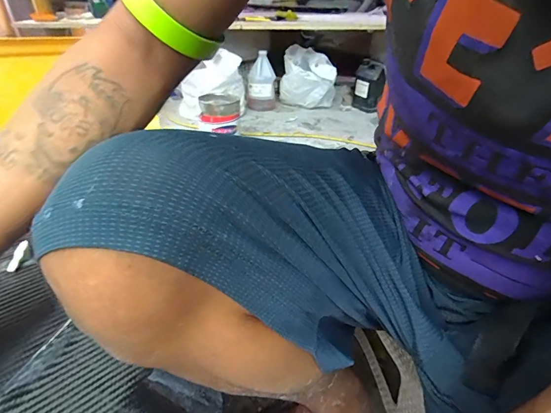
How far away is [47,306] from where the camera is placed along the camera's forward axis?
0.312 meters

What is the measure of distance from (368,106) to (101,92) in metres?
1.748

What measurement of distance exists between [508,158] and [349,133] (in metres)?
1.433

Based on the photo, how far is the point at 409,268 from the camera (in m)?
0.311

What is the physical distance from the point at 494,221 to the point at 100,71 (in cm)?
32.0

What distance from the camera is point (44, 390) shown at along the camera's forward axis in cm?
24.8

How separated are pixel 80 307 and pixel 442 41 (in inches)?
8.60

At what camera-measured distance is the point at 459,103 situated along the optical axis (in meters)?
0.190

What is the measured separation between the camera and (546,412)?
0.156 metres

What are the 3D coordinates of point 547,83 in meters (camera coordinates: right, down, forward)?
(0.130, -0.059, 0.163)

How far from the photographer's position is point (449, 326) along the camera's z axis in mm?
325

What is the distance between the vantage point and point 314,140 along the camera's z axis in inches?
58.41

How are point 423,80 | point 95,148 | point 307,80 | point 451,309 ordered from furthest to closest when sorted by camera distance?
point 307,80 > point 451,309 > point 423,80 > point 95,148

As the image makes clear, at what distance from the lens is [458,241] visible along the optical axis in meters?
0.293

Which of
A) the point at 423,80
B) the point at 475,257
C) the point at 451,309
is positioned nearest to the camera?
the point at 423,80

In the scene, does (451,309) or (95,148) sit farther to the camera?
(451,309)

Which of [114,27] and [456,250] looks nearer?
[114,27]

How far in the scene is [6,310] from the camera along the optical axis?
302 millimetres

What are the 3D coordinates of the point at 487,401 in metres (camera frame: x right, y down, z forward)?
(0.152, 0.140, 0.245)

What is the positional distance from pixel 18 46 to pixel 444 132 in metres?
0.828

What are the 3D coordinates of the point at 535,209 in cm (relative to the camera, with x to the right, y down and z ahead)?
(16.9, 0.2, 22.1)

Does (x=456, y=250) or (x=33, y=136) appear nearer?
(x=33, y=136)

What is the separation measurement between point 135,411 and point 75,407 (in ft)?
0.136
